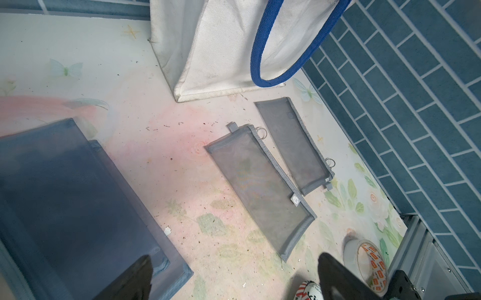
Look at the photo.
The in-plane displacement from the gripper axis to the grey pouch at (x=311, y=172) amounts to 7in to the right and 4in down.
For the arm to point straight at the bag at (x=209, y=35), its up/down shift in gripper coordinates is 5in up.
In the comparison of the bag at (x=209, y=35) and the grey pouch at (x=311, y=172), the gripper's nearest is the bag.
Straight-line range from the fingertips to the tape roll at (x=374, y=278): 17in.
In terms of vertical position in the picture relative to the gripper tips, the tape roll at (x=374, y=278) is further down.
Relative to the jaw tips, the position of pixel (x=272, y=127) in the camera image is higher.
